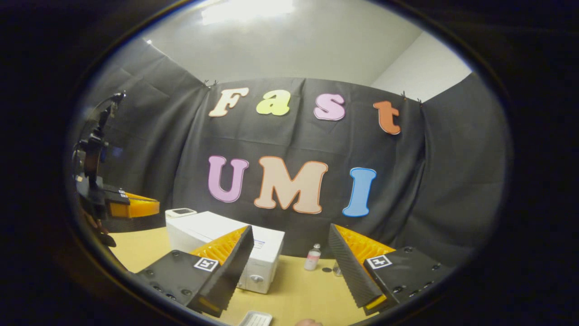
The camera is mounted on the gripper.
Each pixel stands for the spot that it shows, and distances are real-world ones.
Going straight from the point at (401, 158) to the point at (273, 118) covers 85 centimetres.
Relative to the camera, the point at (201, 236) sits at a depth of 37 centimetres.
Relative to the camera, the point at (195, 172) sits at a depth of 83 centimetres.
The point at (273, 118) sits 84 centimetres from the camera.
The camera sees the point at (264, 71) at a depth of 171 centimetres.
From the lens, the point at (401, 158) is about 70 centimetres away.
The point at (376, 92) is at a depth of 80 centimetres.
